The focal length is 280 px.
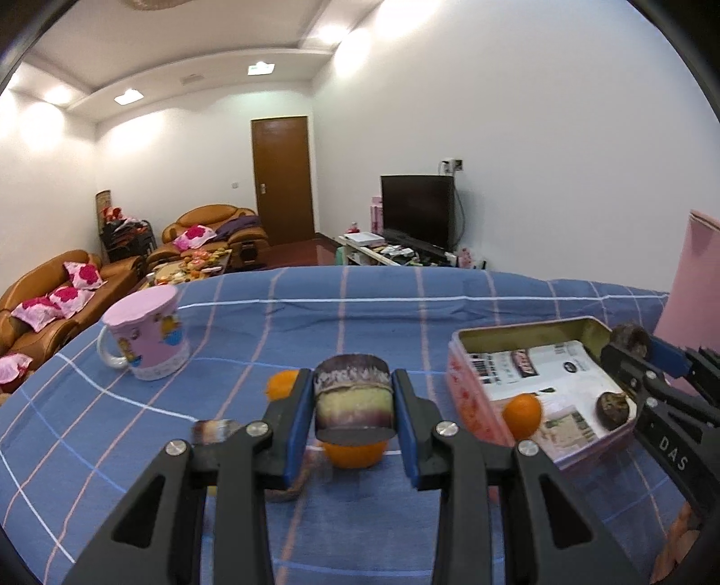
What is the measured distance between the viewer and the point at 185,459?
6.0 cm

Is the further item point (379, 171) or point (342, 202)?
point (342, 202)

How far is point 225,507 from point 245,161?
4.44 metres

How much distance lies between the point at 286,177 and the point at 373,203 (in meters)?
2.26

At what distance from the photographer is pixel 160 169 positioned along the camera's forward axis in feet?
9.83

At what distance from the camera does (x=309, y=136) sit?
3.77 meters

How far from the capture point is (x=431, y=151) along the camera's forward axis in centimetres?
160.7

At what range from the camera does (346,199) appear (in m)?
3.14

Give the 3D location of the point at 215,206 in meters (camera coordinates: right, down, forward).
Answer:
(-1.913, -1.426, 3.358)

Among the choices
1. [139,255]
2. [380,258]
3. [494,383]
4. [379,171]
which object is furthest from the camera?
[139,255]

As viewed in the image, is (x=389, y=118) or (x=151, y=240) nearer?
(x=389, y=118)

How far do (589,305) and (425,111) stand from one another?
1.86 meters

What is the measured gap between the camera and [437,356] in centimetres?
27.3

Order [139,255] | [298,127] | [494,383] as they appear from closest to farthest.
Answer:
1. [494,383]
2. [139,255]
3. [298,127]

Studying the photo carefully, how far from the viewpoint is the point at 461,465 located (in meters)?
0.06

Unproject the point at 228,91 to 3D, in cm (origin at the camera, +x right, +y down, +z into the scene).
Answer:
(-188.7, -332.6, 293.4)

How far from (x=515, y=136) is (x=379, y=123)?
1.48m

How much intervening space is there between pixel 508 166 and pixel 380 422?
1487 mm

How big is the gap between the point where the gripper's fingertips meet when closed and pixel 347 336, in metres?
0.17

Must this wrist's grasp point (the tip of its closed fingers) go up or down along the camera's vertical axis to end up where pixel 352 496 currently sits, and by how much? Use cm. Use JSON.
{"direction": "down", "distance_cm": 8.5}

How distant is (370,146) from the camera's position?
2324mm

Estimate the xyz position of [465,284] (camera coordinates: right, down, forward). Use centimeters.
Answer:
(13.6, -2.8, 30.9)

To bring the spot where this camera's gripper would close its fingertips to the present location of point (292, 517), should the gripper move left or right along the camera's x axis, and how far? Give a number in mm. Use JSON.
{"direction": "left", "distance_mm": 36}

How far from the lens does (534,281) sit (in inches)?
11.85

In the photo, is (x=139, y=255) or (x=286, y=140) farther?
(x=286, y=140)

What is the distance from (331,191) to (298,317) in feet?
11.93

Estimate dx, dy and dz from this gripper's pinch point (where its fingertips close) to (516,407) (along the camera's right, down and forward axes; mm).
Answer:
(121, 39, 35)
